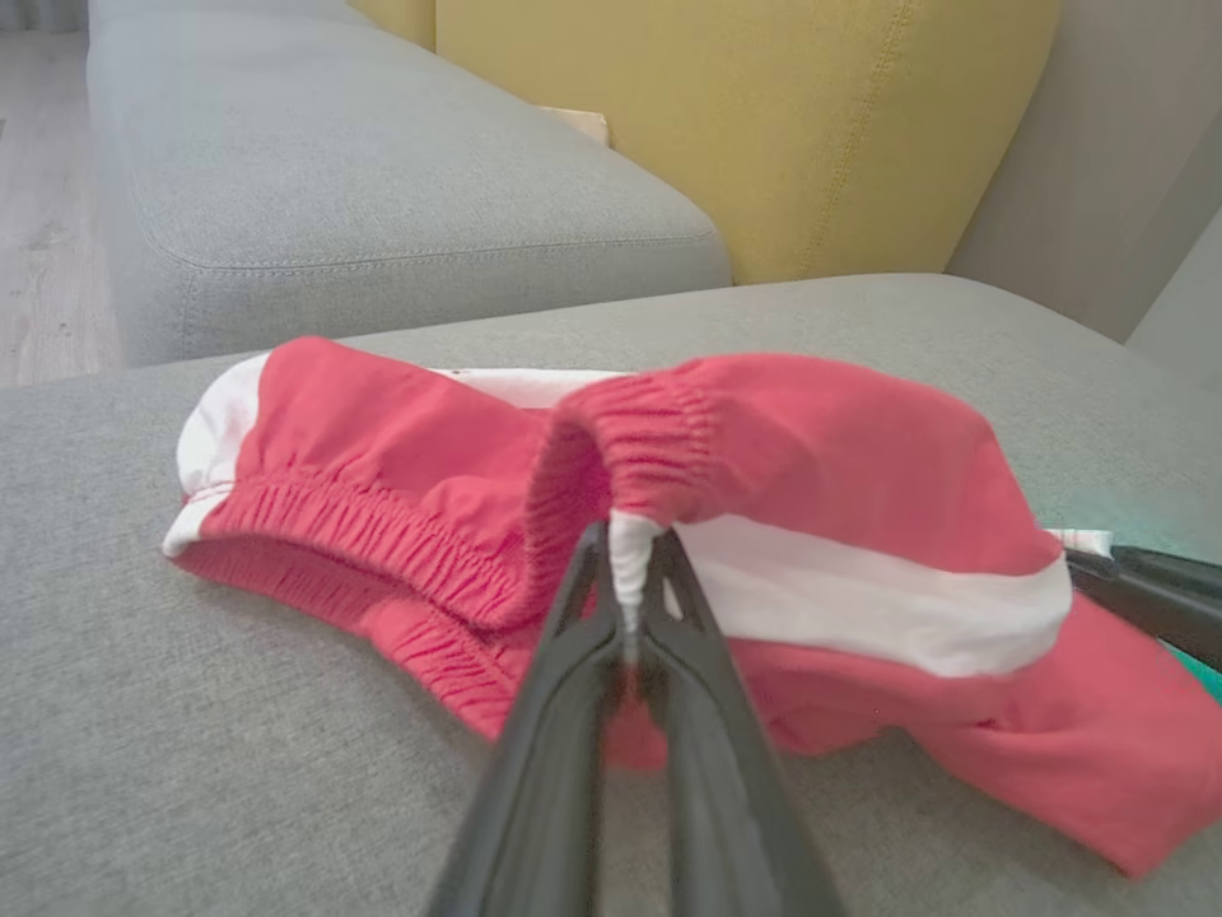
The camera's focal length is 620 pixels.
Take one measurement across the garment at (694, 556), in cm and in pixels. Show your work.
Real size ≈ 32.2 cm
Endpoints: (178, 445), (1172, 659)
Apparent size = √((1172 - 178)² + (659 - 445)²) = 1017 px
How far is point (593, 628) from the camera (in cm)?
7.7
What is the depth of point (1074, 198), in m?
0.71
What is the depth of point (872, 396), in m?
0.12
